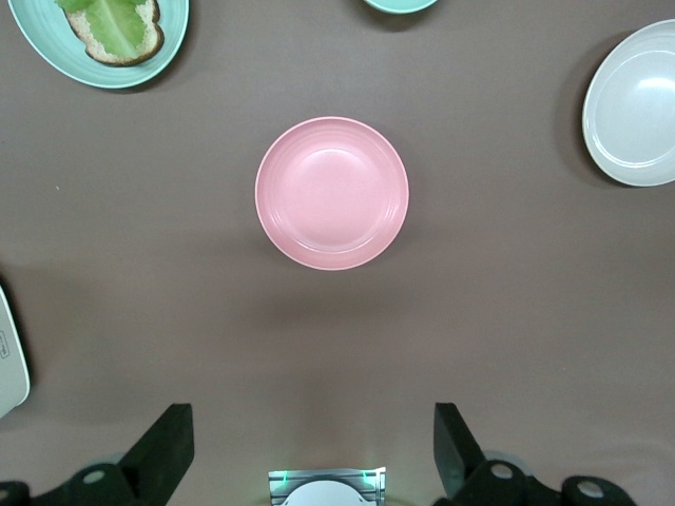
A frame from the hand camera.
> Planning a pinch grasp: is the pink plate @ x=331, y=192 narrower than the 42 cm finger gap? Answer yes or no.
yes
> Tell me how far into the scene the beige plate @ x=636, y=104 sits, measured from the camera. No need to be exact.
about 52 cm
